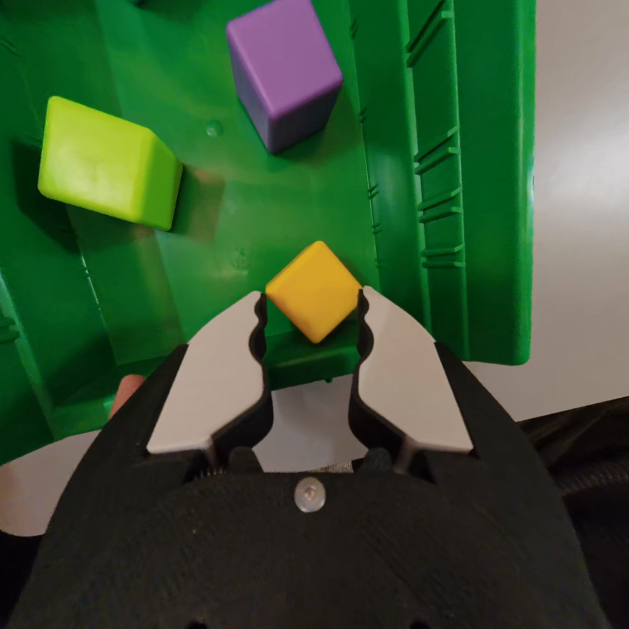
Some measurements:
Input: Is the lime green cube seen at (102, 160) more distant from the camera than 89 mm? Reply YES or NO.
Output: YES.
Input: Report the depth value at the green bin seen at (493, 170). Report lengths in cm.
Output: Around 9.5 cm.
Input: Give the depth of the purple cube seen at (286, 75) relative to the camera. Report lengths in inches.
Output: Around 4.8 in.
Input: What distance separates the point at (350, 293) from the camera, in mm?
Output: Around 142 mm.
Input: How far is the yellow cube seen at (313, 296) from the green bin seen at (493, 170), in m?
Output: Around 0.089 m.
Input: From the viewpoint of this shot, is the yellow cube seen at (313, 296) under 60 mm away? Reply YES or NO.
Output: NO.
